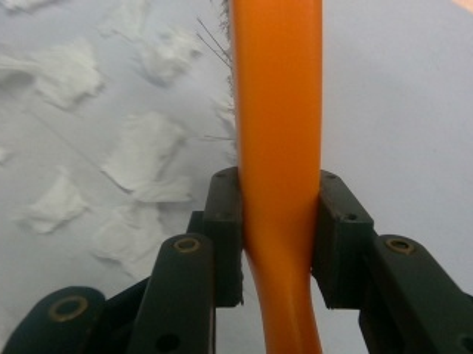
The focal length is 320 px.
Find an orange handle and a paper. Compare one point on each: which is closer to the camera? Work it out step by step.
Orange handle: pixel (277, 25), depth ≈ 7.6 cm
Paper: pixel (61, 204), depth ≈ 19.8 cm
Comparison: 7.6 < 19.8
Answer: orange handle
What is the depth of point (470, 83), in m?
0.252
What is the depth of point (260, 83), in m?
0.080
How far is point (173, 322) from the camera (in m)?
0.050
